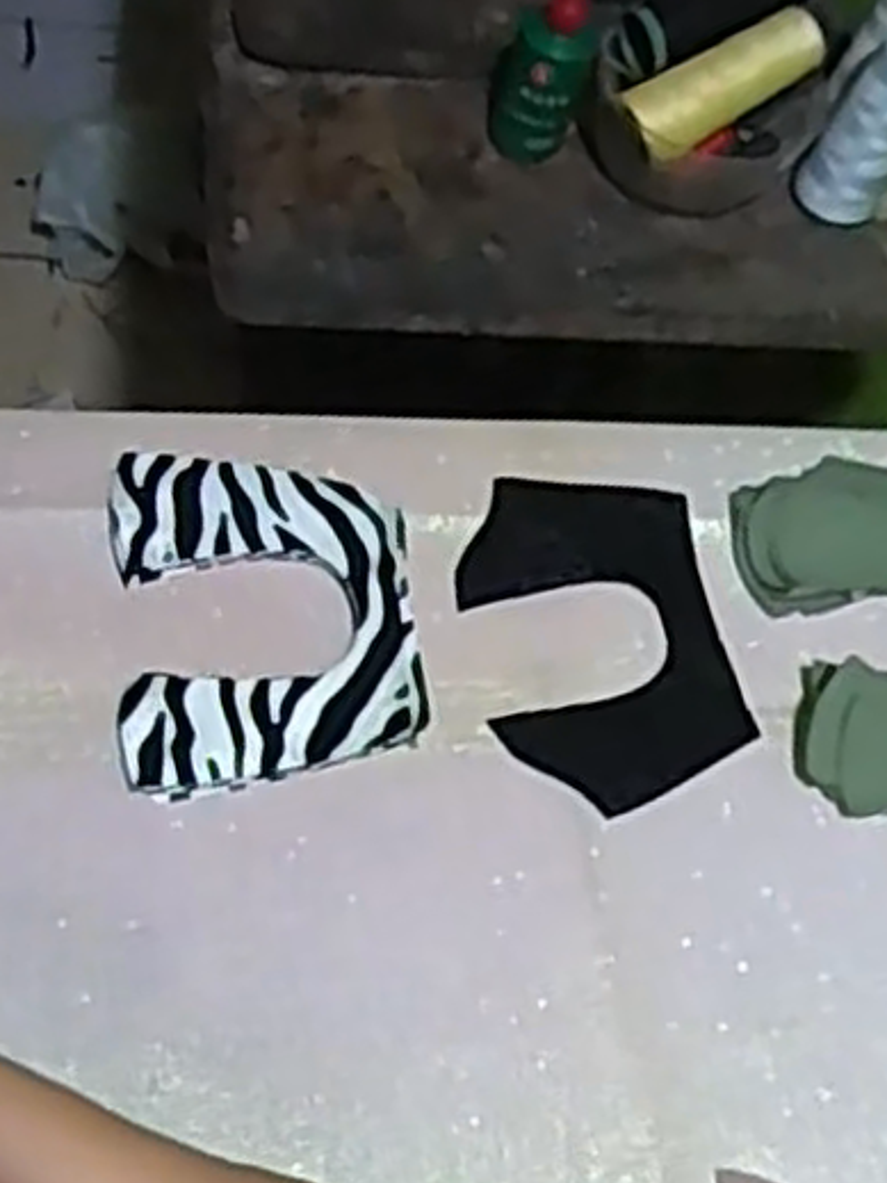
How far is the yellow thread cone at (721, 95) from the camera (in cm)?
82.1
